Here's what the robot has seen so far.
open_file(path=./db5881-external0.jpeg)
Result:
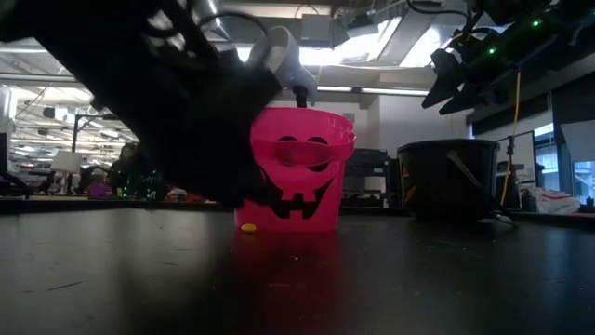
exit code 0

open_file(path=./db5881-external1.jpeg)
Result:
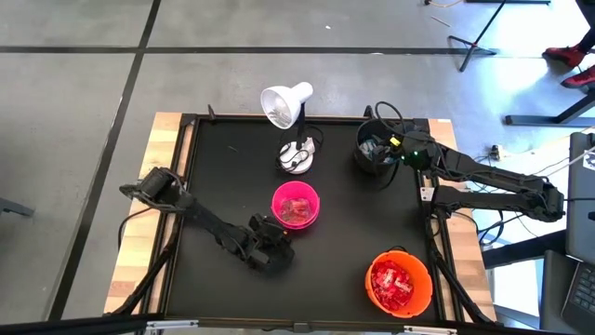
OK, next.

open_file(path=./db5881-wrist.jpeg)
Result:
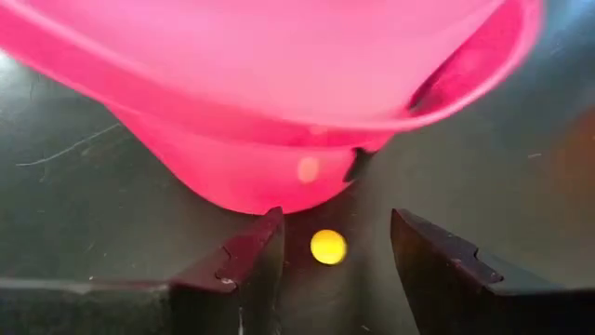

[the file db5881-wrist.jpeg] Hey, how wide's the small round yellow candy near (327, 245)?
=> 0.016 m
